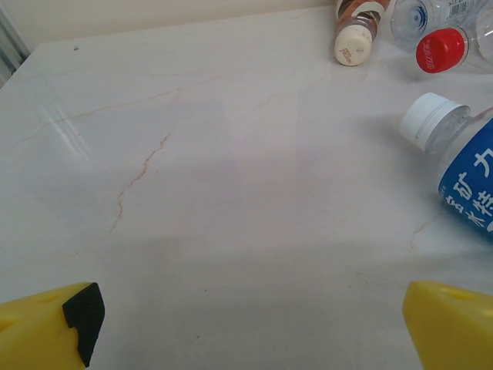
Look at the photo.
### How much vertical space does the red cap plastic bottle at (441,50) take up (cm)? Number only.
4.4

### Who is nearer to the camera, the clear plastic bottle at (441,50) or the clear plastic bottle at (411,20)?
clear plastic bottle at (441,50)

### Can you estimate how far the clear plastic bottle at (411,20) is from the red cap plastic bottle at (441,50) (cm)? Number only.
7.3

